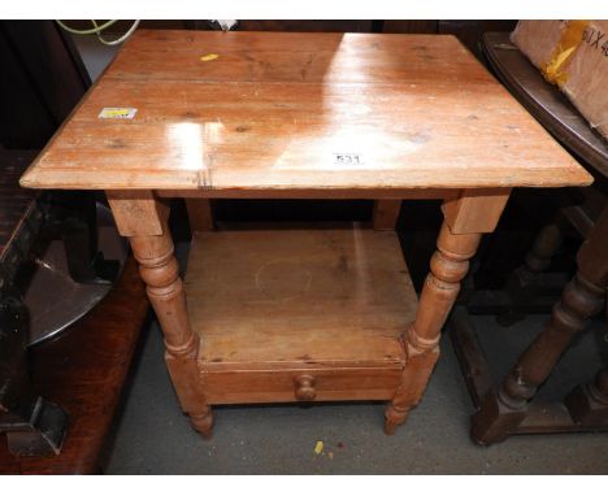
Q1. How much does the table top at (298, 117) measure along its longest side?
A1. 62.0 cm

Q2. How far into the scene is the table top at (298, 117), counting from the camera?
A2. 72.2 cm

